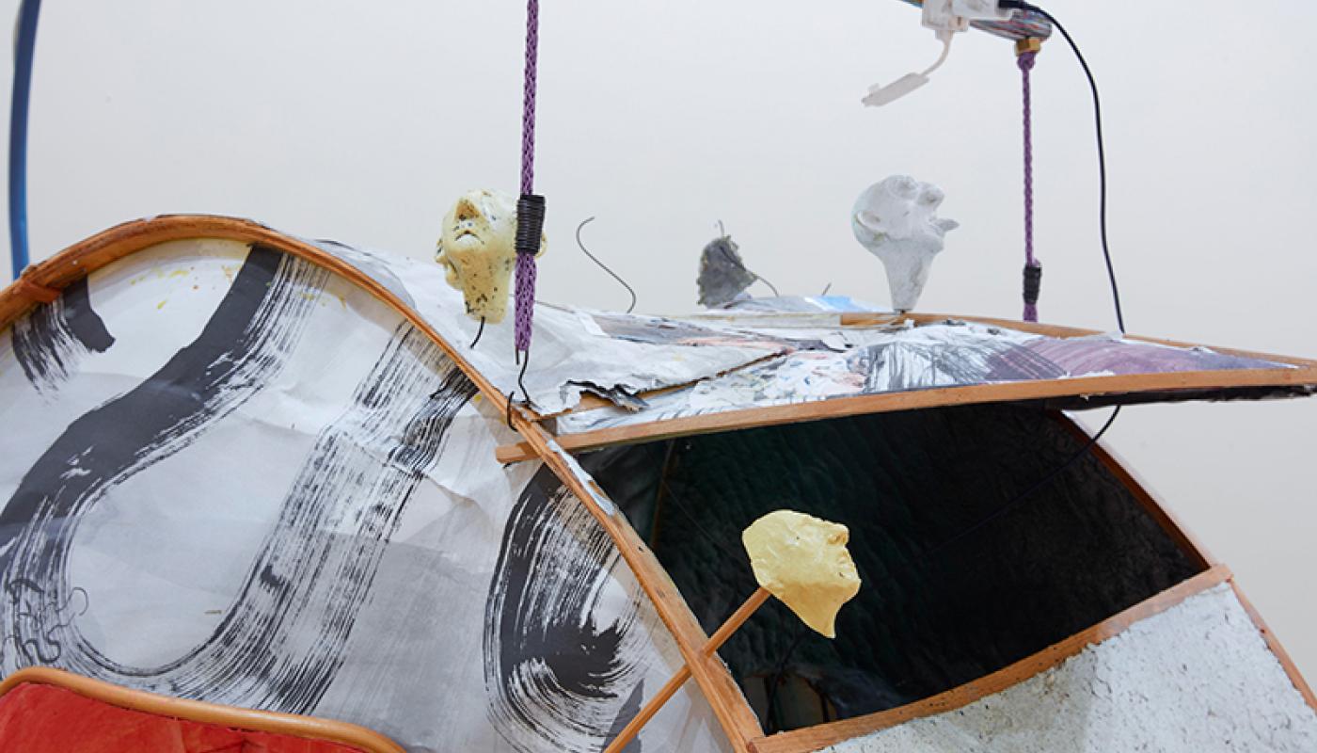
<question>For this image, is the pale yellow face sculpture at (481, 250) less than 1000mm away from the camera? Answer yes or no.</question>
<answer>Yes</answer>
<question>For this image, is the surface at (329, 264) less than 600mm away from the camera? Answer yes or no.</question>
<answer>No</answer>
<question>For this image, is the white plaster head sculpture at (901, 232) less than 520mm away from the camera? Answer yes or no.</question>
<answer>No</answer>
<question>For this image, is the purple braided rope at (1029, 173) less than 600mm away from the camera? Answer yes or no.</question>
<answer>No</answer>
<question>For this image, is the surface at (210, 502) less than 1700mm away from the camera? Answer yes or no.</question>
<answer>Yes</answer>
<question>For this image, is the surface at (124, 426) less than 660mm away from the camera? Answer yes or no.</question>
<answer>No</answer>
